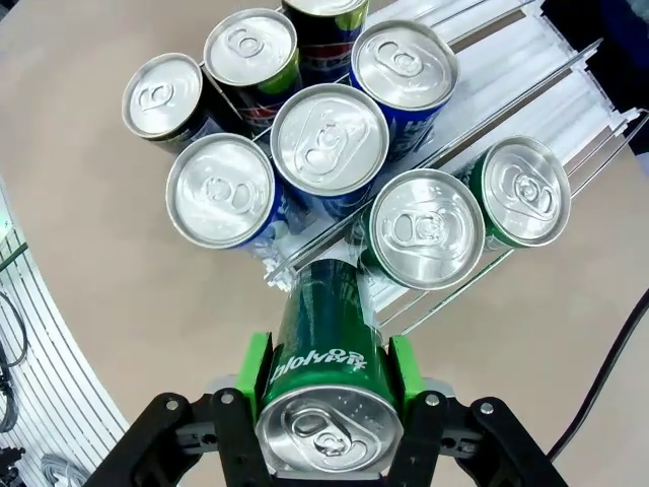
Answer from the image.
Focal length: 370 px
closest to lens, the spot at pixel (x=577, y=83) or the spot at pixel (x=400, y=150)	spot at pixel (x=400, y=150)
foreground pick, the spot at pixel (x=221, y=128) vs the spot at pixel (x=238, y=322)	spot at pixel (x=221, y=128)
depth of the spot at pixel (x=414, y=259) (cm)	15.2
lens-to-spot at pixel (x=288, y=251) distance (cm)	28.3
